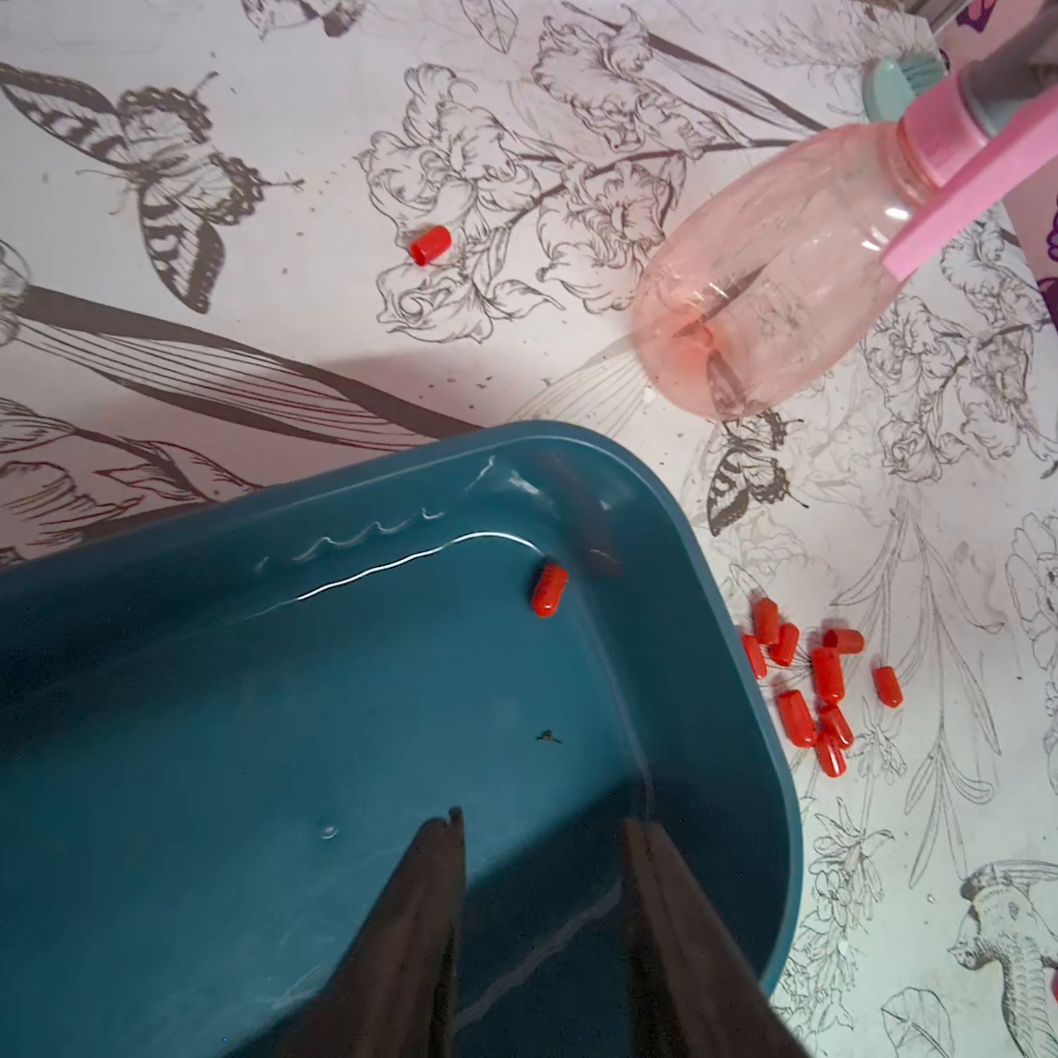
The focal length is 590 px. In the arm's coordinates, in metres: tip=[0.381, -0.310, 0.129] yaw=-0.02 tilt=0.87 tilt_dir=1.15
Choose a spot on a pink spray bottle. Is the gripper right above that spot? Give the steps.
Pink spray bottle: at (788, 262)
Going straight down, the gripper lands at: (397, 790)
Error right in the picture: about 0.101 m
Error up in the picture: about 0.158 m
Picture right, in the arm's axes = (cos(yaw), sin(yaw)) = (cos(-0.02), sin(-0.02)) = (1.000, -0.020)
Picture up, in the arm's axes = (-sin(yaw), cos(yaw)) = (0.020, 1.000)
Move = error right * picture right + error up * picture up = 0.101 * (1.000, -0.020) + 0.158 * (0.020, 1.000) = (0.104, 0.156) m
Goal = tip + move = (0.381, -0.310) + (0.104, 0.156) = (0.485, -0.154) m
Distance to move = sqrt(0.104^2 + 0.156^2) = 0.187 m
Lined up (within 0.02 m)? 0.187 >= 0.02, so no
